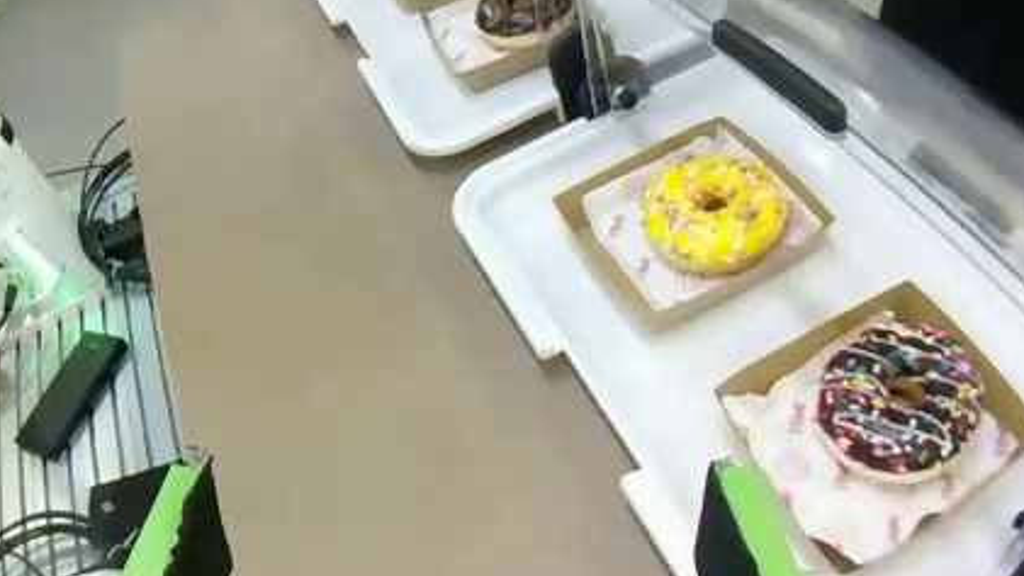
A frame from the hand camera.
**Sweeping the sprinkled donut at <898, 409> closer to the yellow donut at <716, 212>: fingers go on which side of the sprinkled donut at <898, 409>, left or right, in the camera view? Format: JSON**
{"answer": "right"}

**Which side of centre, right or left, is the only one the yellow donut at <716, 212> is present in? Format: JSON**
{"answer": "right"}

